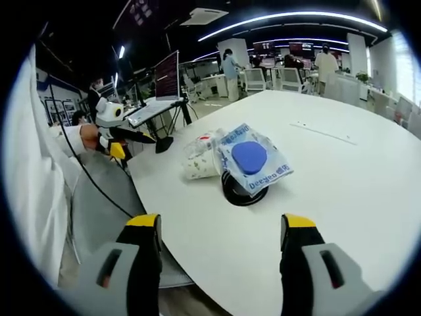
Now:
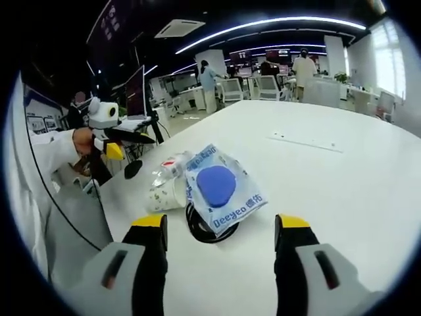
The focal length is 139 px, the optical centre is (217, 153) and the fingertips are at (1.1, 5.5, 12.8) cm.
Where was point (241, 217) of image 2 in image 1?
[272, 181]
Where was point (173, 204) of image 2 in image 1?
[211, 171]
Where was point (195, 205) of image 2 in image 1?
[230, 172]
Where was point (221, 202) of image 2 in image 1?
[254, 170]
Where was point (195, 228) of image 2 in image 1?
[229, 193]
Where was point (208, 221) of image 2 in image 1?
[244, 184]
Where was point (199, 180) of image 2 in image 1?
[234, 153]
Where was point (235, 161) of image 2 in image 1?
[266, 138]
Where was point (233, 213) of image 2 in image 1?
[265, 178]
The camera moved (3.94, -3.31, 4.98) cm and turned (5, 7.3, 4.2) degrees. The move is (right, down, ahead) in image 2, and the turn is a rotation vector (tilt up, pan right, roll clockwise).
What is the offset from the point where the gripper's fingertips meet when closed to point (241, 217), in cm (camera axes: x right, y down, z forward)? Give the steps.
Same point in image 1: (272, 181)
Lens distortion: too large to triangulate
Estimated depth ≈ 19.8 cm
Right of the camera ≈ 3.7 cm
Down from the camera ≈ 9.9 cm
From the fingertips = (right, down, depth) − fingertips = (3.7, 9.9, 19.8) − (1.1, 5.5, 12.8) = (2.6, 4.4, 7.0) cm
If I closed now, would that point be between the fingertips? no
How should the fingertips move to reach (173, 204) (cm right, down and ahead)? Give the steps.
Same point in image 1: (211, 171)
Lens distortion: too large to triangulate
Estimated depth ≈ 26.2 cm
Right of the camera ≈ -9.0 cm
Down from the camera ≈ 10.4 cm
From the fingertips = (right, down, depth) − fingertips = (-9.0, 10.4, 26.2) − (1.1, 5.5, 12.8) = (-10.1, 4.9, 13.4) cm
If I closed now, would that point be between the fingertips? no
